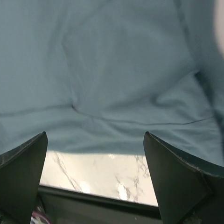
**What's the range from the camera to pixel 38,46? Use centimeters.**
36.5 centimeters

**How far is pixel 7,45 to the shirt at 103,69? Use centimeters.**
27.8 centimeters

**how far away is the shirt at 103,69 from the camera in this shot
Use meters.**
0.304 meters

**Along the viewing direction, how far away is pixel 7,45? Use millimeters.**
419 millimeters

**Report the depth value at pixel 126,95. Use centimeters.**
29.5 centimeters

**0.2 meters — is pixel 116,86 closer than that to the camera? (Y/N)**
N

